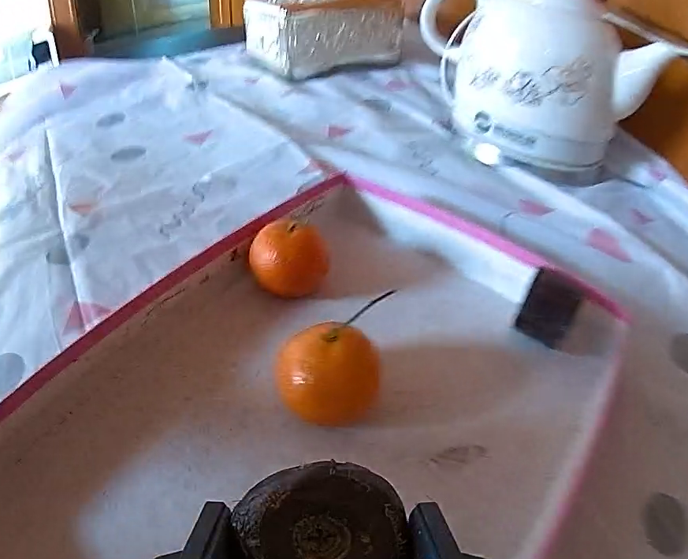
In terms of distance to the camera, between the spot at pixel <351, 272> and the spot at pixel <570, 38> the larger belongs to the spot at pixel <570, 38>.
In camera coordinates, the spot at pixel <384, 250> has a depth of 0.276 m.
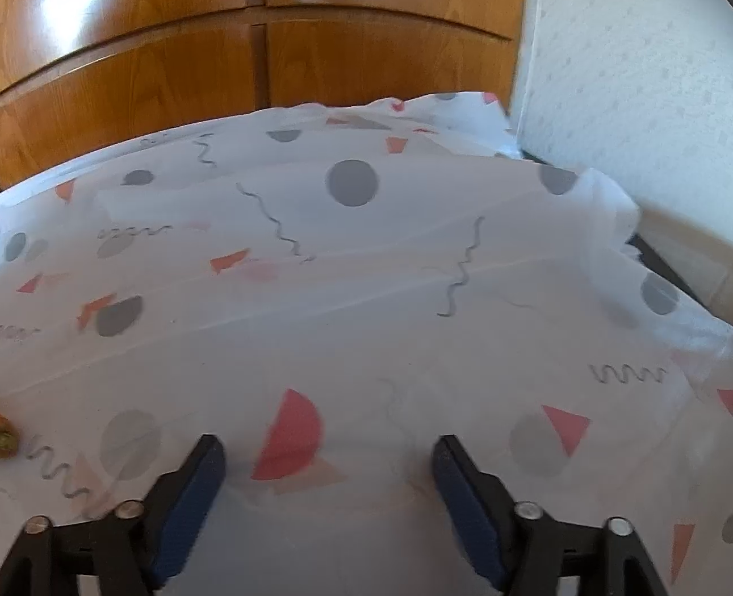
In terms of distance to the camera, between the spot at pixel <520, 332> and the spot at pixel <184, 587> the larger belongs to the spot at pixel <520, 332>.
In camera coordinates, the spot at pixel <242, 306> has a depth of 0.162 m.
